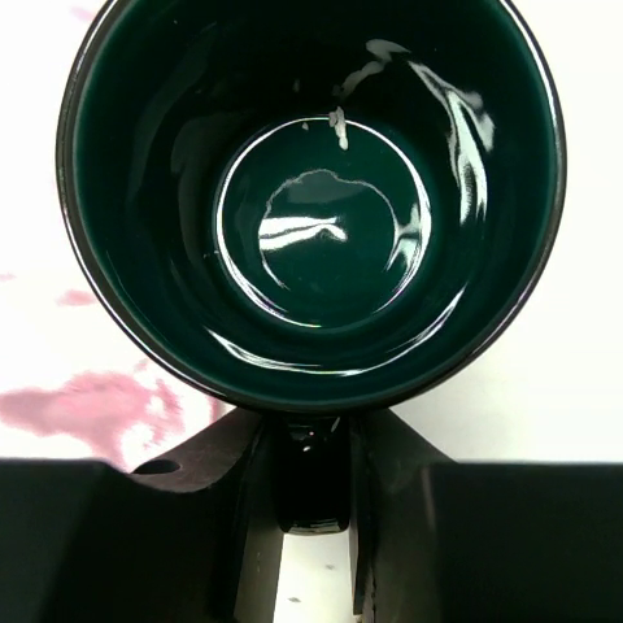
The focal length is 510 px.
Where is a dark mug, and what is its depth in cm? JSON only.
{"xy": [310, 191], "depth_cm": 13.4}
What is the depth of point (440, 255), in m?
0.13
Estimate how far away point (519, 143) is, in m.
0.10
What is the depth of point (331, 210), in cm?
13.4
